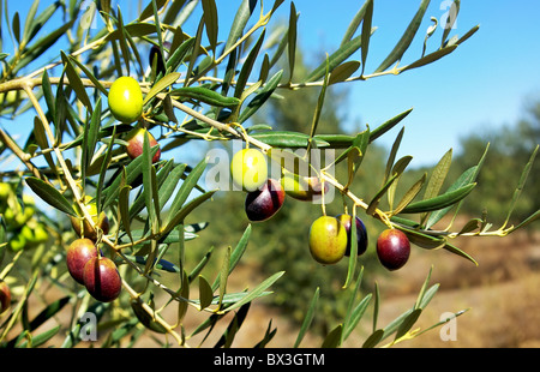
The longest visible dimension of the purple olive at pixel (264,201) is 22 mm.
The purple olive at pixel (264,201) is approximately 15 mm in width.
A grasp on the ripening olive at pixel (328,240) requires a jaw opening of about 17 mm.
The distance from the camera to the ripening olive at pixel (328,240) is 338 mm.
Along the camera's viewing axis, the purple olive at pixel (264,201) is 341 mm out.
